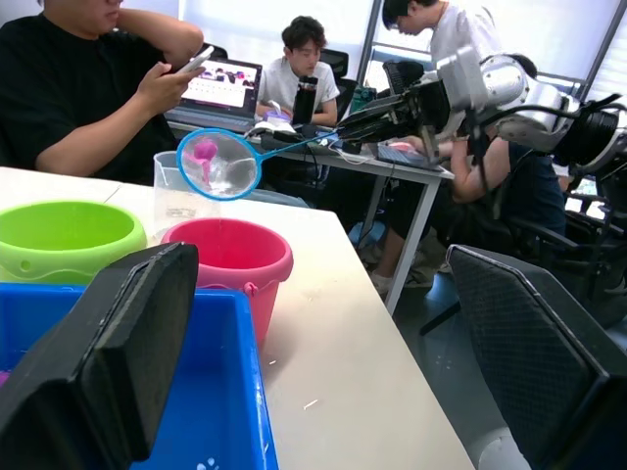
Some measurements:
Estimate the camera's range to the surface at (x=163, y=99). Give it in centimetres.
About 86.1 centimetres
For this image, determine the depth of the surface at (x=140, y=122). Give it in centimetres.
About 86.4 centimetres
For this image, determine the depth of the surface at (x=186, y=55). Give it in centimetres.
About 98.9 centimetres
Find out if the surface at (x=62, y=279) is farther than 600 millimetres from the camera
No
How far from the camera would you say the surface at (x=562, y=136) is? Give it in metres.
About 0.377 metres
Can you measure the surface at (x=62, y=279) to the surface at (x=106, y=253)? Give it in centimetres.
About 3.5 centimetres
